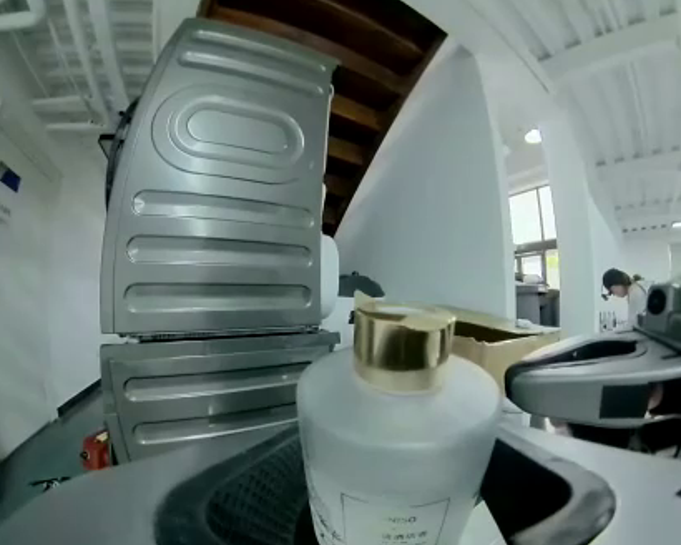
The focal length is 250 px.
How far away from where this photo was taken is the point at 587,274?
3.642ft

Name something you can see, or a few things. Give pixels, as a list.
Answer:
- gold cap [402, 341]

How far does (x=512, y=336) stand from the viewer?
624mm

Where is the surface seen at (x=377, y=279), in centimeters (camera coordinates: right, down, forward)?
(25.3, 4.8, 170.3)

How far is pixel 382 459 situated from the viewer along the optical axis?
0.056 meters

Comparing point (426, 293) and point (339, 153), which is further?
point (339, 153)

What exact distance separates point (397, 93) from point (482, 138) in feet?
2.136

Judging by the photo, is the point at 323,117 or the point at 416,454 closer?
the point at 416,454

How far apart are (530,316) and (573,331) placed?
0.376m

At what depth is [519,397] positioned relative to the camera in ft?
0.350

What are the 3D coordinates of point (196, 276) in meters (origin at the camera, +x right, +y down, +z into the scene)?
(-0.285, 0.002, 0.482)

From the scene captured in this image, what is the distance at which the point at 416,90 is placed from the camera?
4.851ft

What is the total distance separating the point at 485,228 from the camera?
100.5 centimetres

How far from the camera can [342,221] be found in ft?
7.277

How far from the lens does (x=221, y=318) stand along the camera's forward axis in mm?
493

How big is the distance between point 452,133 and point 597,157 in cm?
232.6

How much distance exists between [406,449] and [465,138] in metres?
1.433

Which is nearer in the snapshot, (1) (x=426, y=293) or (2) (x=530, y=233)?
(1) (x=426, y=293)
